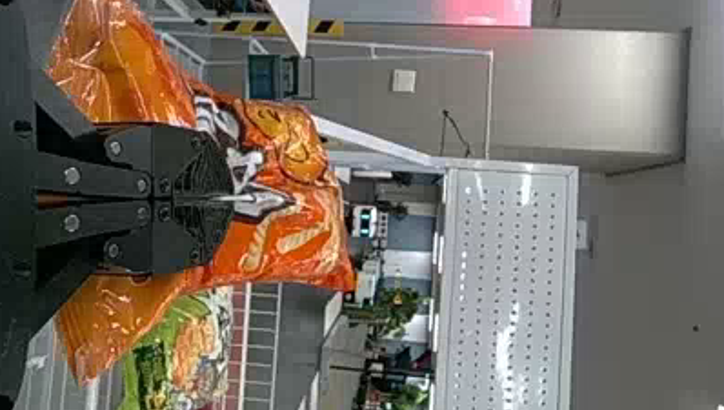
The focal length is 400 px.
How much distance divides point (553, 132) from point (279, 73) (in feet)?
4.821

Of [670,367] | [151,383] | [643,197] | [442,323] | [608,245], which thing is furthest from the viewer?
[608,245]

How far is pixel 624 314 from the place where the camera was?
2.482 m

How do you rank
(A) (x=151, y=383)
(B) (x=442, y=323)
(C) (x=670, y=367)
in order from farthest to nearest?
1. (C) (x=670, y=367)
2. (B) (x=442, y=323)
3. (A) (x=151, y=383)

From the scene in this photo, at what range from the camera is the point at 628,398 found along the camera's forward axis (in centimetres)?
238.6

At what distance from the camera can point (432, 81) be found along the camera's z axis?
7.206 feet

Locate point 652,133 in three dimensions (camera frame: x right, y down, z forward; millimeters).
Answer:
(1548, -379, 2062)

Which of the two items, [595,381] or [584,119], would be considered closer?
[584,119]

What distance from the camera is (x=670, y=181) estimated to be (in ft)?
7.077

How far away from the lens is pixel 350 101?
88.77 inches

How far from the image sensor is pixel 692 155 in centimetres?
200.8

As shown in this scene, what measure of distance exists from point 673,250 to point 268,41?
2.504 metres

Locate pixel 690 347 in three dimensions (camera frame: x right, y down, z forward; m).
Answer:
(1.634, 0.707, 1.938)

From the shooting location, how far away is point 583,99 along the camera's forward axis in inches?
82.78

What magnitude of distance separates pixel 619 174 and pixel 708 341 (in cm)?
118.0

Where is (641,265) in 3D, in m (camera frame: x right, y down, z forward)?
(1.692, 0.364, 2.356)

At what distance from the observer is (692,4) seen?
2.076 meters

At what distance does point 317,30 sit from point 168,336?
7.224ft

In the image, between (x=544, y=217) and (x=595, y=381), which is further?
(x=595, y=381)

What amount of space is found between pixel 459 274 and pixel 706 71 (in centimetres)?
223.2

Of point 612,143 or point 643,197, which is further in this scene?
point 643,197

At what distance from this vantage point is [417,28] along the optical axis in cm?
224.3

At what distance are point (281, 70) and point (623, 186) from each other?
2.327 metres
